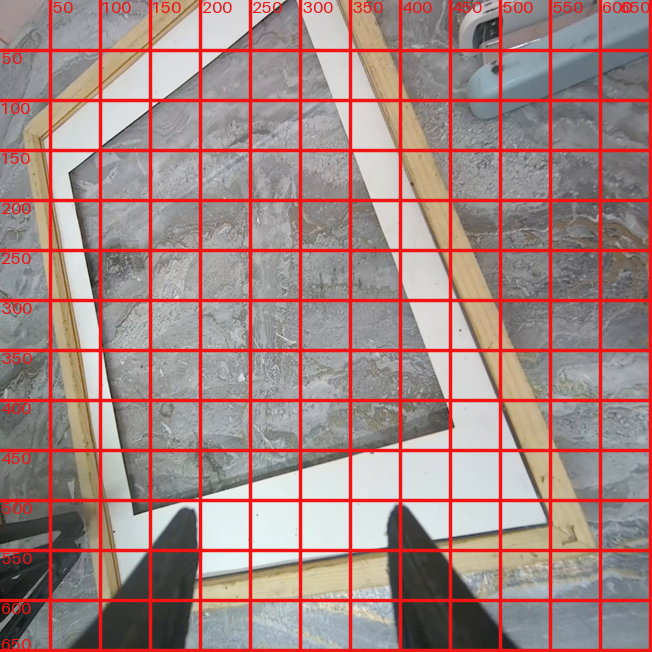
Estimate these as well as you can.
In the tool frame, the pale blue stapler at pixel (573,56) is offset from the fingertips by fourteen centimetres right, twelve centimetres up and fifteen centimetres forward.
